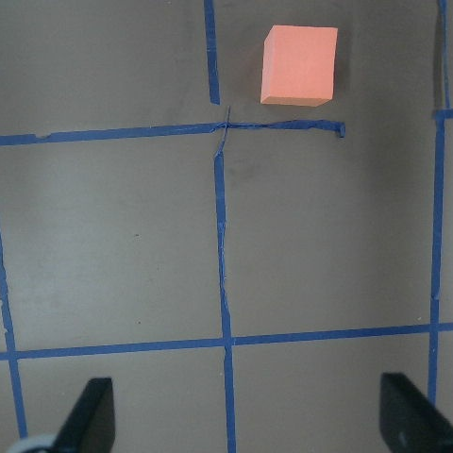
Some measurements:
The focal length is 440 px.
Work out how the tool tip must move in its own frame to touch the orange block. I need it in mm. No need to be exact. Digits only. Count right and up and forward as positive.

+64, +191, +257

